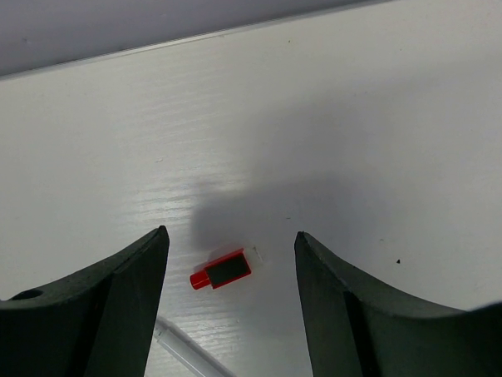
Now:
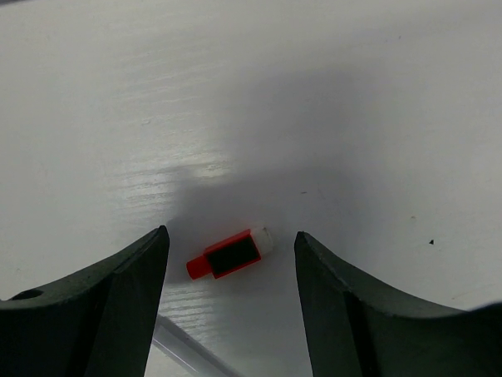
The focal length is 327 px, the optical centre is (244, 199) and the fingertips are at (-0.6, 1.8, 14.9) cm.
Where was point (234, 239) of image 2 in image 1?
[230, 256]
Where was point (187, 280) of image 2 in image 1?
[190, 290]
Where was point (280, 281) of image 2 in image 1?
[270, 291]
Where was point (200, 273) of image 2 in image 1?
[201, 284]
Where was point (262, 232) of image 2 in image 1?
[252, 251]
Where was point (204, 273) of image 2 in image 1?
[205, 284]
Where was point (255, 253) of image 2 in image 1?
[246, 268]
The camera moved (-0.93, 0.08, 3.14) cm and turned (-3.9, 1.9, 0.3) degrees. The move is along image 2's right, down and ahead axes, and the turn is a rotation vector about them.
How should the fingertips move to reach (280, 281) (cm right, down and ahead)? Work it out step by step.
Same point in image 1: (270, 291)
Lens distortion: small
Corrected for the turn = (270, 291) rotated by (3.9, -1.9, -0.3) degrees = (259, 267)
Shift in x = 259 − 280 = -21 px
Pixels from centre = 259 − 244 = 15 px
Depth = (focal length × move right − pixels from centre × move ahead) ÷ shift = (327 × (-0.93) − 15 × 3.14) ÷ (-21) = (-304.11 − 47.1) ÷ (-21) = -351.21 ÷ (-21) = 16.7 cm
Right of the camera = (x − centre x) × depth ÷ focal length = (280 − 244) × 16.7 ÷ 327 = 1.8 cm
Down from the camera = (y − centre y) × depth ÷ focal length = (281 − 199) × 16.7 ÷ 327 = 4.2 cm
Offset = (right, down, depth) − fingertips = (1.8, 4.2, 16.7) − (-0.6, 1.8, 14.9) = (2.4, 2.4, 1.8) cm
Would closing now pinch that exact spot? no
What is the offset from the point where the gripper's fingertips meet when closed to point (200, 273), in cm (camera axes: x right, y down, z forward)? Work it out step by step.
Same point in image 1: (201, 284)
Lens distortion: small
Corrected for the turn = (201, 284) rotated by (3.9, -1.9, -0.3) degrees = (191, 261)
Shift in y = 261 − 273 = -12 px
Pixels from centre = 261 − 199 = 62 px
Depth = (focal length × move down − pixels from centre × move ahead) ÷ shift = (327 × 0.08 − 62 × 3.14) ÷ (-12) = (26.16 − 194.68) ÷ (-12) = -168.52 ÷ (-12) = 14.0 cm
Right of the camera = (x − centre x) × depth ÷ focal length = (200 − 244) × 14.0 ÷ 327 = -1.9 cm
Down from the camera = (y − centre y) × depth ÷ focal length = (273 − 199) × 14.0 ÷ 327 = 3.2 cm
Offset = (right, down, depth) − fingertips = (-1.9, 3.2, 14.0) − (-0.6, 1.8, 14.9) = (-1.3, 1.4, -0.9) cm
Would closing now pinch that exact spot? yes
